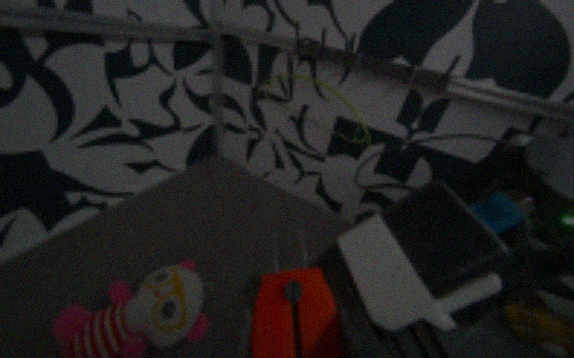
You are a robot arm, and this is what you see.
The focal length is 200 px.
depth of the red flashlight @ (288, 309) 2.6 inches
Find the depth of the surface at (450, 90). 18.8 inches
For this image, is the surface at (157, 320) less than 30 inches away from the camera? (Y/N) Y
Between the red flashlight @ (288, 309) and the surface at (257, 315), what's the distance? 0.4 inches
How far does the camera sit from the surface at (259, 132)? 31.5 inches
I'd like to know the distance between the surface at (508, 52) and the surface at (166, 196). 36.5 inches
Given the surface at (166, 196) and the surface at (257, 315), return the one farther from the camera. the surface at (166, 196)
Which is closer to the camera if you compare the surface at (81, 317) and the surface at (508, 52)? the surface at (81, 317)
